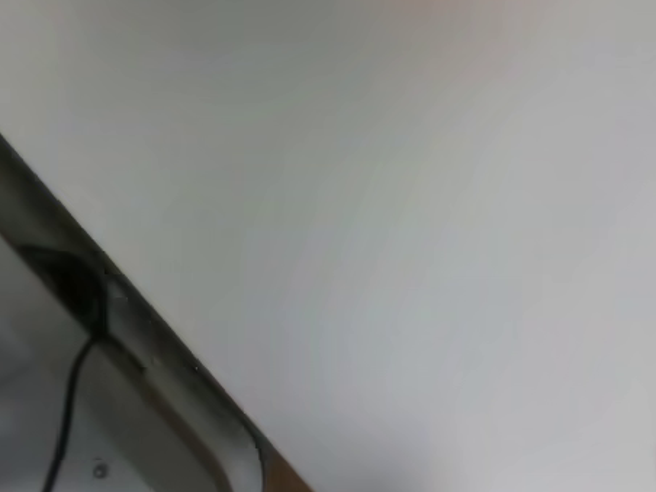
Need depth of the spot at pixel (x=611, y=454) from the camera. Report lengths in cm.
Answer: I'd say 32.0 cm.
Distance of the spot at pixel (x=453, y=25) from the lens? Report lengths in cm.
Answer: Looks like 33.1 cm.
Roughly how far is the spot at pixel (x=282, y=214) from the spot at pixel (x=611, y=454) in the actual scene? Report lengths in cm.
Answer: Around 14.8 cm, point to point.
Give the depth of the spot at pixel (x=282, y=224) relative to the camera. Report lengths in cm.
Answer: 33.5 cm or so.
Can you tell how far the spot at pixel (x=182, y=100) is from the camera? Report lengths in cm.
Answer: Looks like 34.0 cm.
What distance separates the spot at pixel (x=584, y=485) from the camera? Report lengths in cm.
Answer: It's 32.1 cm away.
